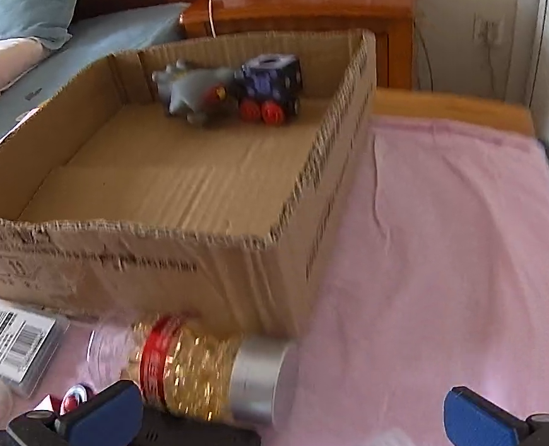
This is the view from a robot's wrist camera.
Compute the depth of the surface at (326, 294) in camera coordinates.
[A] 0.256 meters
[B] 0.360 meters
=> [A] 0.256 meters
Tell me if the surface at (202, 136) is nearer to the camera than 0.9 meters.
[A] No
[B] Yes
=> [B] Yes
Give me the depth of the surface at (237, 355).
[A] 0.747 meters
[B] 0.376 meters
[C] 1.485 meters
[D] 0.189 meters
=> [D] 0.189 meters
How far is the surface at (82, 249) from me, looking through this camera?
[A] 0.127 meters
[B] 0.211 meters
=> [B] 0.211 meters
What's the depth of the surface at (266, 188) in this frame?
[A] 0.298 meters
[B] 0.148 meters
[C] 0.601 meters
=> [A] 0.298 meters
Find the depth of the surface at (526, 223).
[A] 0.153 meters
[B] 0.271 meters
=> [B] 0.271 meters
